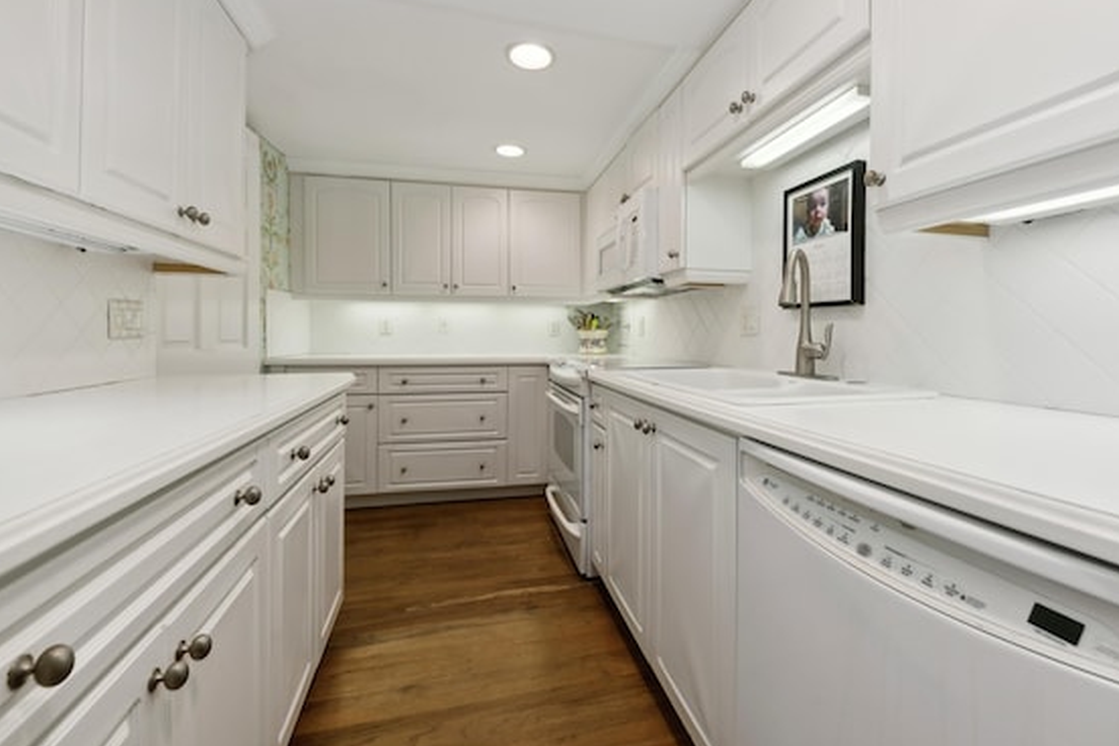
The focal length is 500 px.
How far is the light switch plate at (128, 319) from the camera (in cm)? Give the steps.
Edge pixels: (125, 298), (125, 340)
Real size: about 13.5 cm
Size in the image = 340 - 298 = 42 px
Depth = focal length * real size / size in the image = 500 * 13.5 / 42 = 160.7 cm
